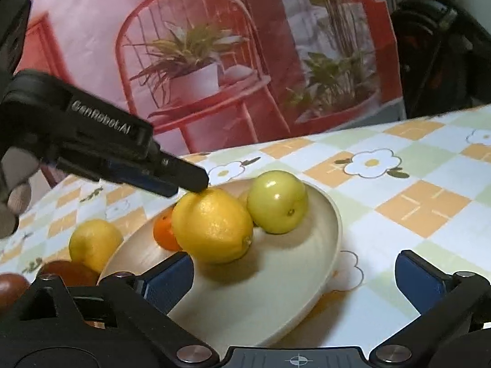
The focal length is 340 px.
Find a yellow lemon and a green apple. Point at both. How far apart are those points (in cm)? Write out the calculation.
Yellow lemon: pixel (213, 226), depth ~ 22.2 cm
Green apple: pixel (278, 201), depth ~ 24.1 cm
Gap across the image ~ 4.6 cm
Depth gap = 24.1 - 22.2 = 1.9 cm
Total distance = sqrt(gap across the image**2 + depth gap**2) = sqrt(4.6**2 + 1.9**2) = 5.0 cm
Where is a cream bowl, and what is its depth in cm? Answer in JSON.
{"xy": [310, 266], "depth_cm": 22.1}
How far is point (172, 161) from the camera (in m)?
0.205
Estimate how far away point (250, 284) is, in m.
0.225
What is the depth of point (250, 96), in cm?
99.4
